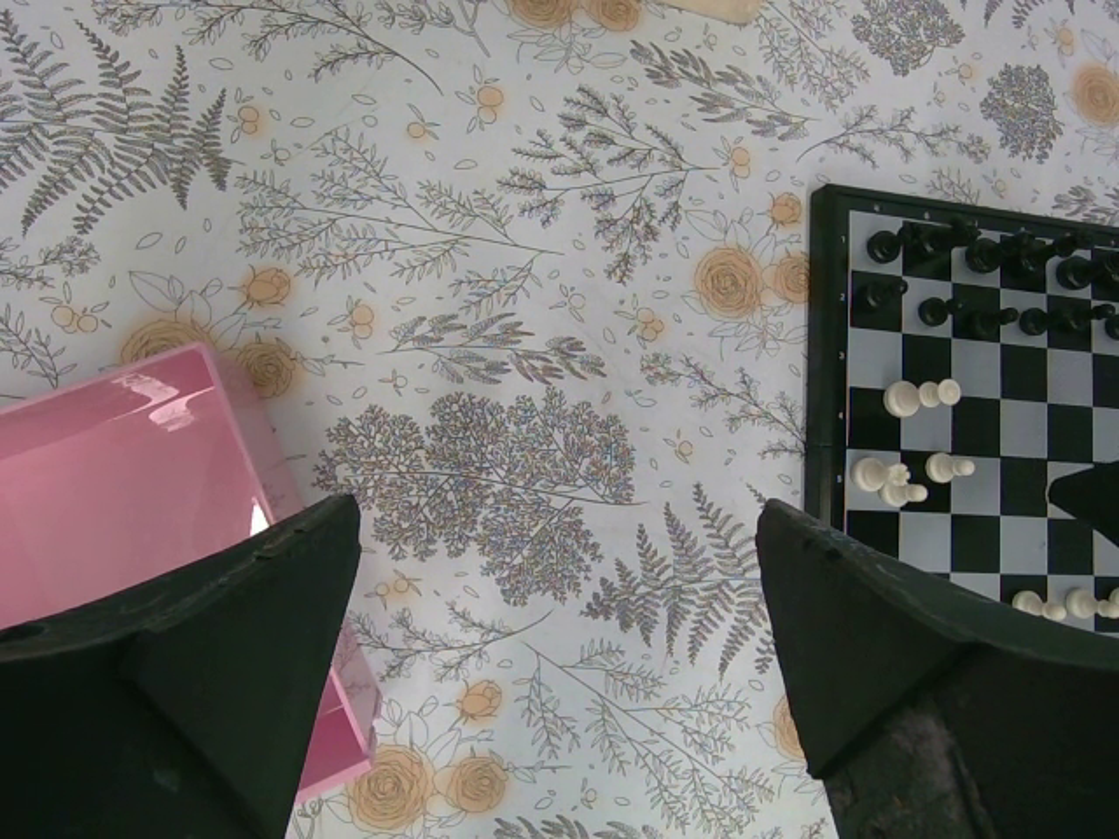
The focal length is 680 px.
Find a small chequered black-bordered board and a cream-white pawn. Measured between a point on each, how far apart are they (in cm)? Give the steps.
Small chequered black-bordered board: pixel (1035, 418), depth ≈ 38.0 cm
Cream-white pawn: pixel (941, 467), depth ≈ 36.1 cm
Gap across the image ≈ 7.0 cm
Depth gap = 38.0 − 36.1 = 1.9 cm
Straight-line distance = √(gap across the image² + depth gap²) = √(7.0² + 1.9²) = 7.3 cm
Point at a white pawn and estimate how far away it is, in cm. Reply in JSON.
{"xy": [903, 401], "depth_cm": 35.7}
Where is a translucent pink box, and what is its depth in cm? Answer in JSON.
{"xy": [137, 471], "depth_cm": 30.1}
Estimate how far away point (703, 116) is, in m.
0.37
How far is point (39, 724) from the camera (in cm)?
6.0
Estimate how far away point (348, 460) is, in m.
0.32
